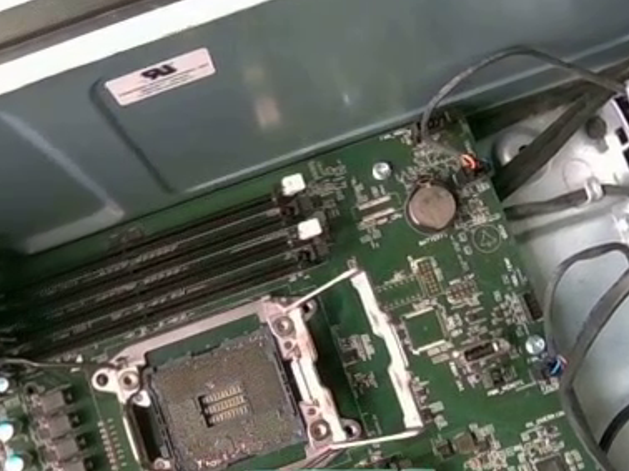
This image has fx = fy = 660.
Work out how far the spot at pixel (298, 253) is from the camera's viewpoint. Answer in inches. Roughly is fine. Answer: That's 11 inches.
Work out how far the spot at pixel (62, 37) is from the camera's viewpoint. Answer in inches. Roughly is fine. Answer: That's 6 inches.
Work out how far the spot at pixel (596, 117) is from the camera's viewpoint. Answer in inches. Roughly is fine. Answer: That's 12 inches.
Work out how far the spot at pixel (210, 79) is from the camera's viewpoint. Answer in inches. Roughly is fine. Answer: That's 8 inches.
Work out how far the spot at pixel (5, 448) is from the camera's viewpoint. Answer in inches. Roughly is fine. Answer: That's 11 inches.
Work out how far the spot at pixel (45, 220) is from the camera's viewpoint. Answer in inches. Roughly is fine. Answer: That's 11 inches.
